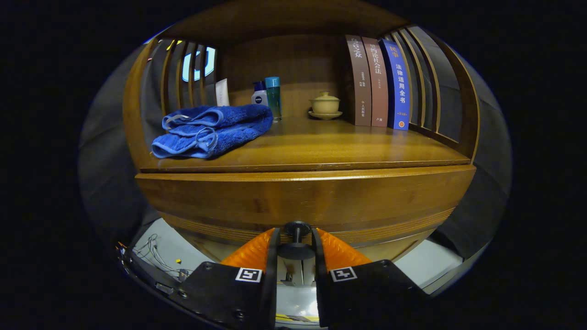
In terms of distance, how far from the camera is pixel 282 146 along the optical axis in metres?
0.17

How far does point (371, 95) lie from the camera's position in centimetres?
24.1

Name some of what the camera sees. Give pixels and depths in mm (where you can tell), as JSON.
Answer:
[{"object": "tube", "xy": [222, 92], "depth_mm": 323}, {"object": "table", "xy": [321, 146], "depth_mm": 163}, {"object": "lidded cup", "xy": [325, 105], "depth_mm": 319}, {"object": "folded blue towel", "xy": [212, 130]}]

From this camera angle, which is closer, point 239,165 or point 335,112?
point 239,165

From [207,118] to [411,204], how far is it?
11.07 inches

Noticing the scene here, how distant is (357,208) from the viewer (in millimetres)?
121

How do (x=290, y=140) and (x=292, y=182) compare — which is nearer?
(x=292, y=182)

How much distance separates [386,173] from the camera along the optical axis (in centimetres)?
10.8

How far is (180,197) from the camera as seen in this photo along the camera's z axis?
129mm

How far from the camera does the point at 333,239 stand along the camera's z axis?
10.8cm

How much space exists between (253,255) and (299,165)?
89mm

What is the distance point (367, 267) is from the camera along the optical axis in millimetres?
58

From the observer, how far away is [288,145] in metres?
0.17

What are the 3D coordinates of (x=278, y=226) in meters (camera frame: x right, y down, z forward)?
(-0.018, 0.062, 0.136)

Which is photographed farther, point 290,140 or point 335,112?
point 335,112

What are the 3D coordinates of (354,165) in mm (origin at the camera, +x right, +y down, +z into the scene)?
(49, -6, 120)

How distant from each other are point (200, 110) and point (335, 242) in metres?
0.32

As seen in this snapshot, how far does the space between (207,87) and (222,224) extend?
430 mm
